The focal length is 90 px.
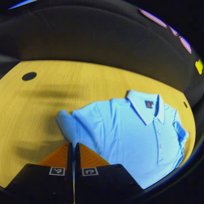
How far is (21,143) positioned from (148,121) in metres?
0.284

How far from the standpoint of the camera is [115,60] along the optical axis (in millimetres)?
308

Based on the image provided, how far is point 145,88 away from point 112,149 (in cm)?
27.1

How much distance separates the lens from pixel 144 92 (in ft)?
0.979

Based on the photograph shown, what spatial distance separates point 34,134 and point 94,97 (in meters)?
0.154

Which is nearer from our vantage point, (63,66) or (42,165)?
(42,165)

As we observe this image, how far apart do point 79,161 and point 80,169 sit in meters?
0.015

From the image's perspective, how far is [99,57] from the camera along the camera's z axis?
0.297m

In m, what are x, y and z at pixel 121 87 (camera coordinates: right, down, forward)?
(0.060, -0.049, 0.272)

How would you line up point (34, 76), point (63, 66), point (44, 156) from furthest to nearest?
point (63, 66), point (34, 76), point (44, 156)

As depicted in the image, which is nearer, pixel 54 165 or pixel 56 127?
pixel 54 165

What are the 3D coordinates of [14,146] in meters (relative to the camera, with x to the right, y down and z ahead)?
(-0.144, 0.092, 0.085)

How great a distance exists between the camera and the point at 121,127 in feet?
0.584

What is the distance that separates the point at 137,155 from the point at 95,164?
0.121 meters

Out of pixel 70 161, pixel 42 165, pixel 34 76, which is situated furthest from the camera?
pixel 34 76

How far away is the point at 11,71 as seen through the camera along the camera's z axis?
0.647 feet

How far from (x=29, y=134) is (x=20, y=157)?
57 mm

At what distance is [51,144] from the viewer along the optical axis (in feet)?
0.394

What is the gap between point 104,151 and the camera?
137mm

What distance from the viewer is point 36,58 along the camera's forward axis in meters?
0.261

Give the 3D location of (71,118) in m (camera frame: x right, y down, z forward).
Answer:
(-0.055, 0.034, 0.160)

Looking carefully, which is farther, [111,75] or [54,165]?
[111,75]

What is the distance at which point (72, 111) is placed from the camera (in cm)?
16.9
